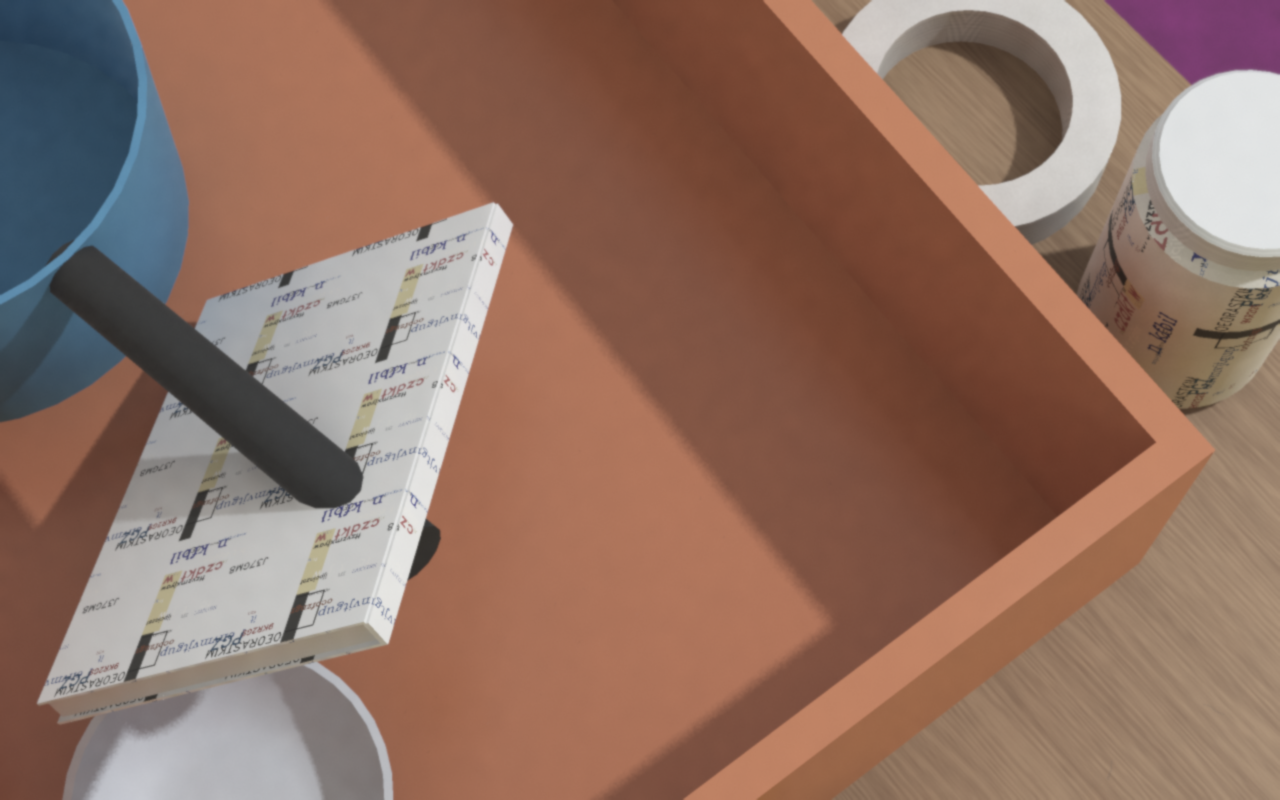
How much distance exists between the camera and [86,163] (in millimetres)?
900

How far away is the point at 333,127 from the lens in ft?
2.988

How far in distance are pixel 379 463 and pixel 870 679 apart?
16.7 centimetres

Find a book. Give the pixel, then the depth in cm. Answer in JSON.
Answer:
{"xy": [239, 540], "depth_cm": 74.4}

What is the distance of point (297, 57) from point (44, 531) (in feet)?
0.699

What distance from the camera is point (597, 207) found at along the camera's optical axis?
89.8 centimetres

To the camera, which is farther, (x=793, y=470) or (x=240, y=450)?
(x=793, y=470)

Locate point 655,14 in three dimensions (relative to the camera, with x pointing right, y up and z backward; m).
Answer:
(0.006, 0.148, -0.898)

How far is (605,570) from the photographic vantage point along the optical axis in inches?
33.28

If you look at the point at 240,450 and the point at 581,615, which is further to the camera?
the point at 581,615

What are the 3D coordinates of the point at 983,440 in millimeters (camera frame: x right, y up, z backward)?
(127, -15, -864)

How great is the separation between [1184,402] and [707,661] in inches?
7.91

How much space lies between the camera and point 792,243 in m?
0.893

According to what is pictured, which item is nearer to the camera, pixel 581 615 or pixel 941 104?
pixel 581 615

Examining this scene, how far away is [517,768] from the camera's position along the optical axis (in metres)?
0.819

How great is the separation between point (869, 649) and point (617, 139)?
8.82 inches

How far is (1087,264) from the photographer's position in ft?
2.929

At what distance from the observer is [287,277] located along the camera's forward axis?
2.783 ft
